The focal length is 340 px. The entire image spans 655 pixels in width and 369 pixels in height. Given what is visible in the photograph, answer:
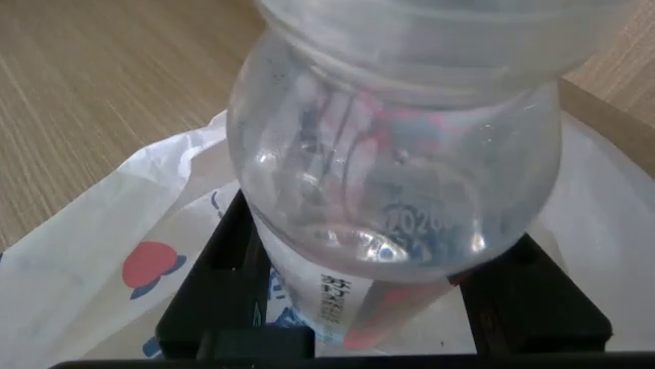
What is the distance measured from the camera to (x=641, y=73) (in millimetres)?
234

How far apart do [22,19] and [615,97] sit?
1.669ft

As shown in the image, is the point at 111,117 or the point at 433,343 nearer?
the point at 433,343

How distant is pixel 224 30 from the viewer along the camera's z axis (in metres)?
0.293

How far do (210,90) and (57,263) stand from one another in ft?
0.516

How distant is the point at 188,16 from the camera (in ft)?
0.996

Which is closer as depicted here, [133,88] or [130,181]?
[130,181]

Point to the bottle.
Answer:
(398,175)

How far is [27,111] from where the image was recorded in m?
0.248

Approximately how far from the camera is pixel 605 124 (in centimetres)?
24.5

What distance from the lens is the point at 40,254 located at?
0.469ft

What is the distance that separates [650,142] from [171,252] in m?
0.324

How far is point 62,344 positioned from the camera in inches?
5.69

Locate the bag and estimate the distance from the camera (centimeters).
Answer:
(122,255), 16.1 centimeters

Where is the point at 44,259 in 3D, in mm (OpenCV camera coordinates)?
(-122, 34, 143)

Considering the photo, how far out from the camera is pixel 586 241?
19.6 centimetres

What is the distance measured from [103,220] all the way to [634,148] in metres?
0.337

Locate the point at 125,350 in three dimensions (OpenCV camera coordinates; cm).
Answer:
(-9.2, 7.7, 15.1)
